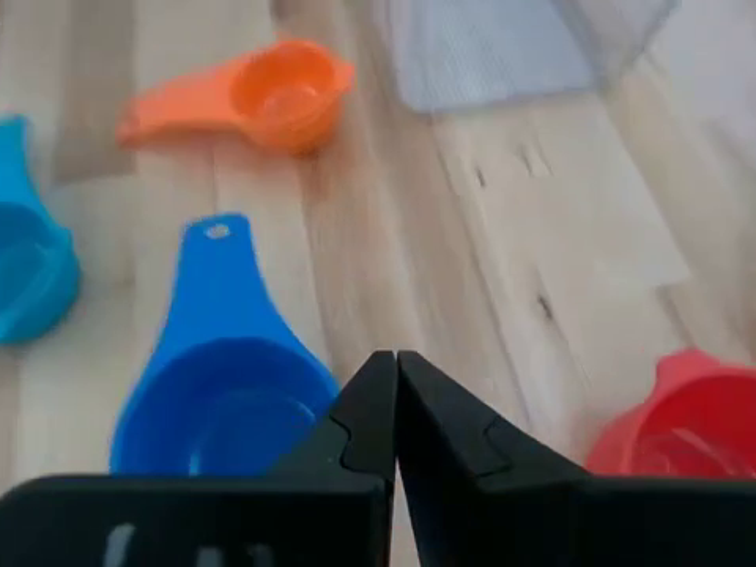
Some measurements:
Is it true that the red cup is anywhere but the left half of the image? -> yes
If you stood where the camera is, facing the same way, which way, left or right, would you turn your head to look straight at the red cup? -> right
